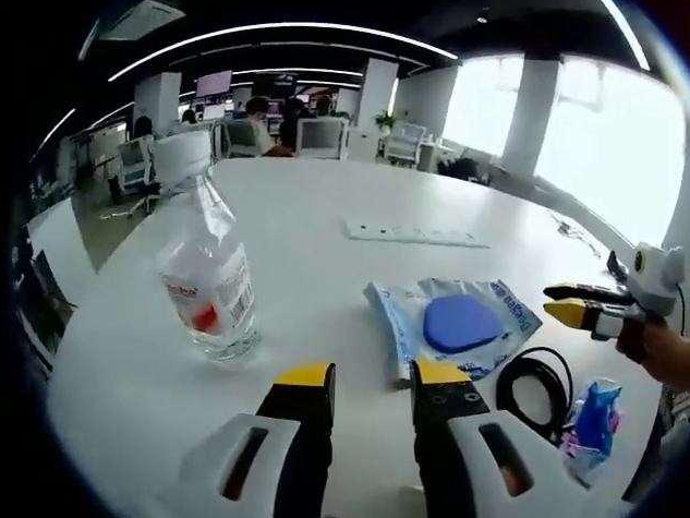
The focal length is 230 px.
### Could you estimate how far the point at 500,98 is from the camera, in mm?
Approximately 2165 millimetres.

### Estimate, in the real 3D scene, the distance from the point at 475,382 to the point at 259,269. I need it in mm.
Approximately 280 millimetres.

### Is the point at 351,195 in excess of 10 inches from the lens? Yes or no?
Yes.

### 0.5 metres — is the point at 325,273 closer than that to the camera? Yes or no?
Yes.

